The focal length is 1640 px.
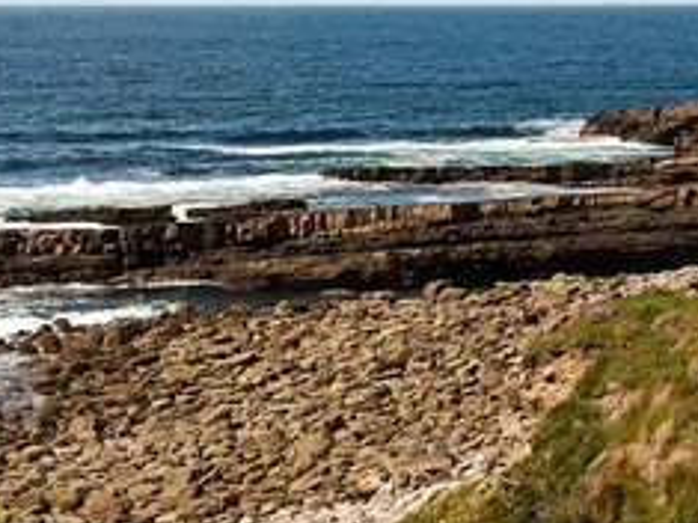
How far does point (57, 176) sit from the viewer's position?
78.8 metres

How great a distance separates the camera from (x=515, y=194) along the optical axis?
6898cm

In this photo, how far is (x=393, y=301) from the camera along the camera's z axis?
1996 inches

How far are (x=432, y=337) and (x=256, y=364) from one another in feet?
16.3

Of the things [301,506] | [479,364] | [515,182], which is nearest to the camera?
[301,506]

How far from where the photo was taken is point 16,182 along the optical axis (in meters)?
76.9

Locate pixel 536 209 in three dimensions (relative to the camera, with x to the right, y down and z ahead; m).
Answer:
(6.87, -1.92, 60.49)

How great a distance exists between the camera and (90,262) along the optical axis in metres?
56.6

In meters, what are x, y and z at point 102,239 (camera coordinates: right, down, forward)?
(-8.74, -0.79, 57.69)

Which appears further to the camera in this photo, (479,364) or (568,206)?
(568,206)

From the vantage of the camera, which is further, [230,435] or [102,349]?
[102,349]

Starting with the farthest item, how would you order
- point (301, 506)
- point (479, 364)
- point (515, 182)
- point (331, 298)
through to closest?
point (515, 182) > point (331, 298) > point (479, 364) > point (301, 506)

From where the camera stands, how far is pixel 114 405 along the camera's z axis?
40.1 m

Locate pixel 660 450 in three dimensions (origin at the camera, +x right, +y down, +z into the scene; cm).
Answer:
(384, 233, 2045)

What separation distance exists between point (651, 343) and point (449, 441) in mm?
12253

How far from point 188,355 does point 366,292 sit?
10.6 metres

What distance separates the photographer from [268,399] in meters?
39.4

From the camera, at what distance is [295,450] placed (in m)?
34.4

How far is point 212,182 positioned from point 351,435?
134ft

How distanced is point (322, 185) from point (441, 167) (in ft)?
19.3

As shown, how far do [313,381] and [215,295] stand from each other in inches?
560

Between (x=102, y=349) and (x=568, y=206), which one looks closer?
(x=102, y=349)

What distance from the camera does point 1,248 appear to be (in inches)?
2253
